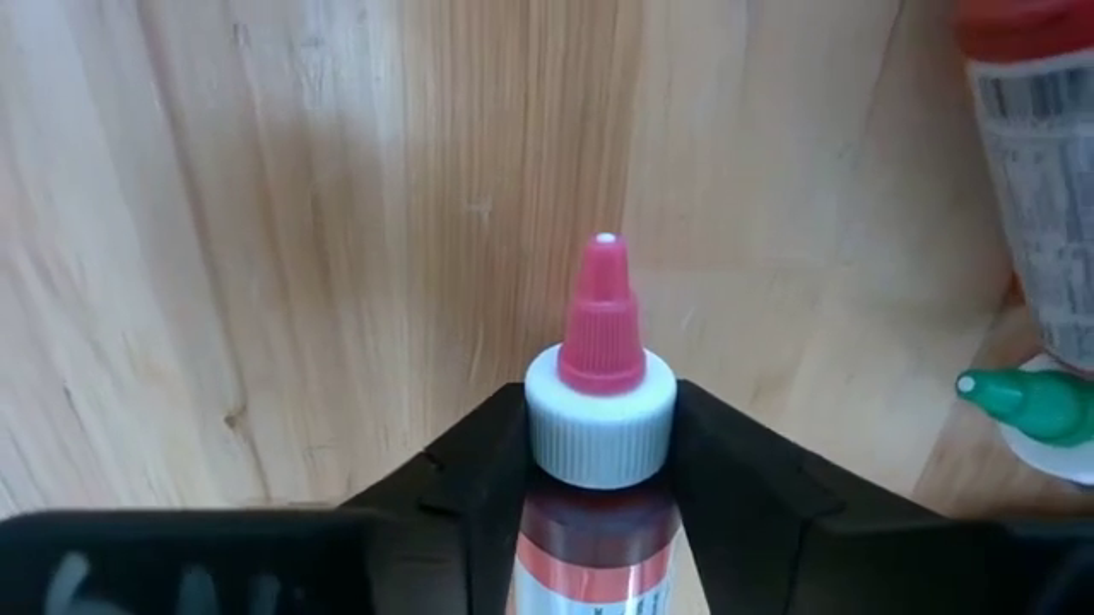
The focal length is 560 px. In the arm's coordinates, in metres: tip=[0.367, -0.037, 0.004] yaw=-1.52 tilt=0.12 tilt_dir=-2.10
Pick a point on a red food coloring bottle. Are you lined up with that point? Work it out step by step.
Red food coloring bottle: pixel (588, 547)
Where the gripper would land: (601, 409)
Gap right in the image ≈ -0.006 m
Gap up in the image ≈ -0.012 m
Image right, in the arm's axes = (cos(yaw), sin(yaw)) = (cos(-1.52), sin(-1.52)) = (0.051, -0.999)
Image up, in the arm's axes = (-sin(yaw), cos(yaw)) = (0.999, 0.051)
Move = gap right × image right + gap up × image up = -0.006 × (0.051, -0.999) + (-0.012) × (0.999, 0.051) = (-0.012, 0.005) m
Target = tip + move = (0.367, -0.037) + (-0.012, 0.005) = (0.355, -0.032) m
Distance to move = √((-0.012)² + 0.005²) = 0.013 m
Lined up (within 0.02 m)? 0.013 < 0.02, so yes
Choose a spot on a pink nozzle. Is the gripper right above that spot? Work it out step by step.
Pink nozzle: pixel (600, 316)
Where the gripper would land: (601, 409)
Gap right in the image ≈ -0.003 m
Gap up in the image ≈ 0.026 m
Image right, in the arm's axes = (cos(yaw), sin(yaw)) = (cos(-1.52), sin(-1.52)) = (0.051, -0.999)
Image up, in the arm's axes = (-sin(yaw), cos(yaw)) = (0.999, 0.051)
Move = gap right × image right + gap up × image up = -0.003 × (0.051, -0.999) + 0.026 × (0.999, 0.051) = (0.026, 0.004) m
Target = tip + move = (0.367, -0.037) + (0.026, 0.004) = (0.393, -0.033) m
Distance to move = √(0.026² + 0.004²) = 0.026 m
Lined up (within 0.02 m)? 0.026 ≥ 0.02, so no
